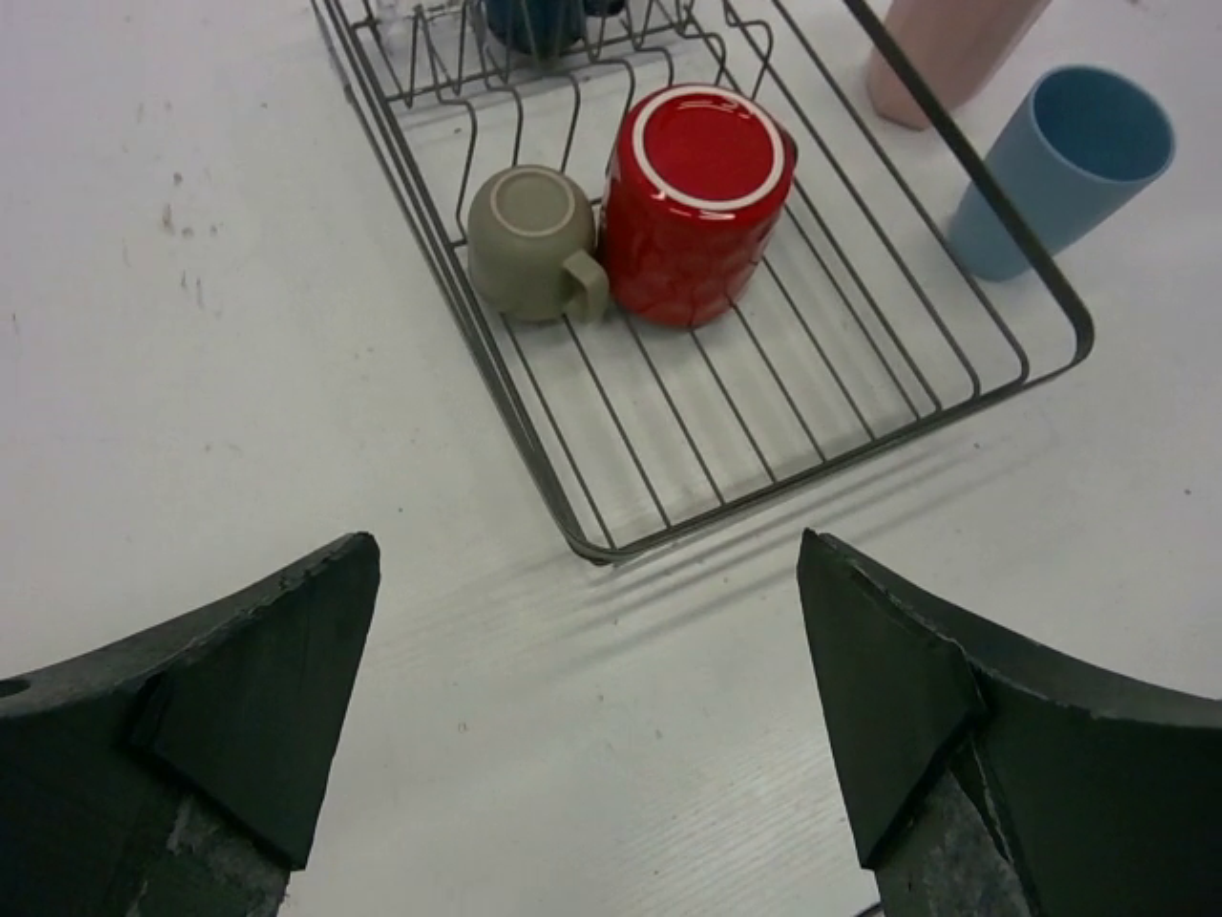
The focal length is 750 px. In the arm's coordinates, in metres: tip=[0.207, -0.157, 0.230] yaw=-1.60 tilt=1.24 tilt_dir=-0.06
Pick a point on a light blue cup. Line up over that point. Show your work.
Light blue cup: pixel (1089, 138)
Spot straight below the gripper: (559, 697)
Offset right in the image ≈ 0.283 m
Offset up in the image ≈ 0.290 m
Image right, in the arm's axes = (cos(yaw), sin(yaw)) = (cos(-1.60), sin(-1.60)) = (-0.029, -1.000)
Image up, in the arm's axes = (-sin(yaw), cos(yaw)) = (1.000, -0.029)
Move = offset right × image right + offset up × image up = 0.283 × (-0.029, -1.000) + 0.290 × (1.000, -0.029) = (0.282, -0.291) m
New position = tip + move = (0.207, -0.157) + (0.282, -0.291) = (0.489, -0.448) m
Length of the move = √(0.282² + (-0.291)²) = 0.405 m
Lined up already (within 0.02 m)? 0.405 ≥ 0.02, so no
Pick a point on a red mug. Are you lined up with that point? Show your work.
Red mug: pixel (701, 163)
Spot straight below the gripper: (559, 697)
Offset right in the image ≈ 0.054 m
Offset up in the image ≈ 0.217 m
Image right, in the arm's axes = (cos(yaw), sin(yaw)) = (cos(-1.60), sin(-1.60)) = (-0.029, -1.000)
Image up, in the arm's axes = (-sin(yaw), cos(yaw)) = (1.000, -0.029)
Move = offset right × image right + offset up × image up = 0.054 × (-0.029, -1.000) + 0.217 × (1.000, -0.029) = (0.215, -0.060) m
New position = tip + move = (0.207, -0.157) + (0.215, -0.060) = (0.422, -0.217) m
Length of the move = √(0.215² + (-0.060)²) = 0.223 m
Lined up (within 0.02 m)? 0.223 ≥ 0.02, so no
